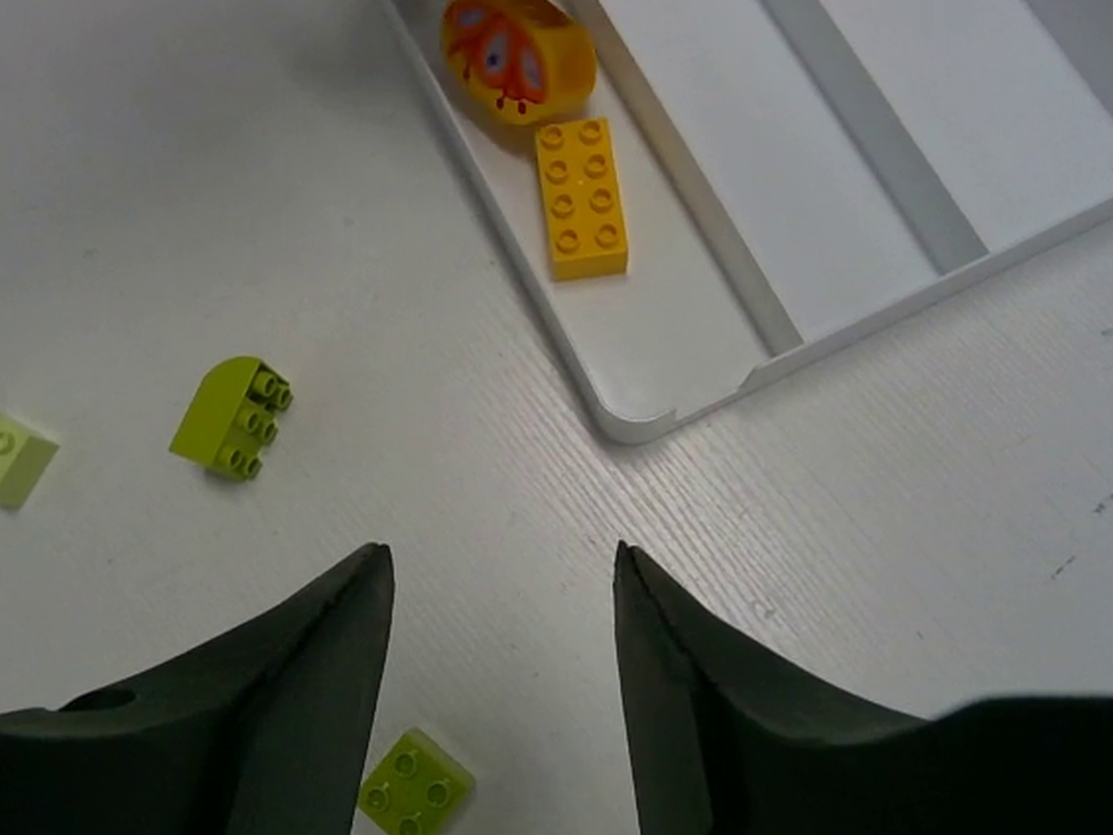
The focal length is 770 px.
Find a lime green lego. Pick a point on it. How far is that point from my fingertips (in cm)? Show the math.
Where the fingertips would meet: pixel (501, 564), depth ≈ 14.9 cm
Lime green lego: pixel (418, 786), depth ≈ 28.1 cm
Forward = object depth − fingertip depth = 28.1 − 14.9 = 13.2 cm
Right of the fingertips ≈ -3.6 cm
Down from the fingertips ≈ 9.6 cm
Straight-line distance = √(forward² + right² + down²) = √(13.2² + (-3.6)² + 9.6²) = 16.7 cm
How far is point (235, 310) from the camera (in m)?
0.344
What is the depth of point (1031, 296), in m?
0.320
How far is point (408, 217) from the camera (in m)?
0.347
